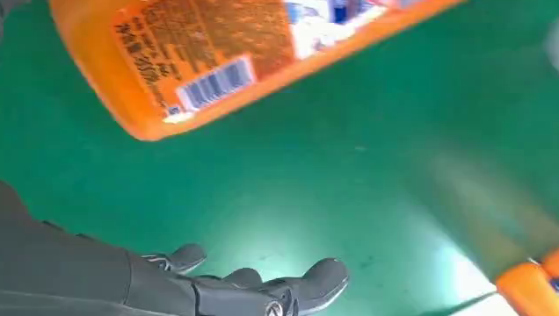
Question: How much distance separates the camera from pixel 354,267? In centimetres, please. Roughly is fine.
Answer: 49 cm.

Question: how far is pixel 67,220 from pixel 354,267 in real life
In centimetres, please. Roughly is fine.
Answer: 34 cm.

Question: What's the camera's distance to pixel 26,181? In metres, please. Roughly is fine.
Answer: 0.25 m.

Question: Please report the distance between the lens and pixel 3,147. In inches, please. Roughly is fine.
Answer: 9 in.

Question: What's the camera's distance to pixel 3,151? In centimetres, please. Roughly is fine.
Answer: 22 cm.

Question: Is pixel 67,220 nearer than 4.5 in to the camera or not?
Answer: No.

